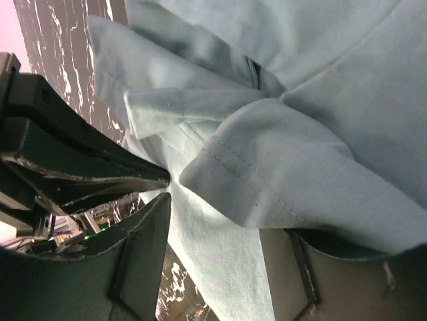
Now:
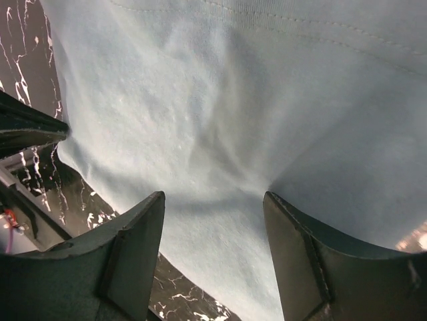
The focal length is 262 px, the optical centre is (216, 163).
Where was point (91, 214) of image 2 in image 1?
hidden
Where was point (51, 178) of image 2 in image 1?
hidden
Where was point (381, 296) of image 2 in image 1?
on the gripper
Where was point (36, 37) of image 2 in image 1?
hidden
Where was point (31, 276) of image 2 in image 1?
on the gripper
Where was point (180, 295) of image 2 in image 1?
out of view
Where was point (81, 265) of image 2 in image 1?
on the gripper
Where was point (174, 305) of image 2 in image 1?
out of view
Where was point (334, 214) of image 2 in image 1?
out of view
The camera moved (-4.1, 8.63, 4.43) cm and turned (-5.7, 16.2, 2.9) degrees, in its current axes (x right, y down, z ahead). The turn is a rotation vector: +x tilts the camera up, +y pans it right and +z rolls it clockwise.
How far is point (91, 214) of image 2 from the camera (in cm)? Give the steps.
In image 1: hidden, so can't triangulate
Depth by eye: about 31.5 cm
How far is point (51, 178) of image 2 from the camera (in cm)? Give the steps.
In image 1: hidden, so can't triangulate
Depth by eye: about 33.5 cm
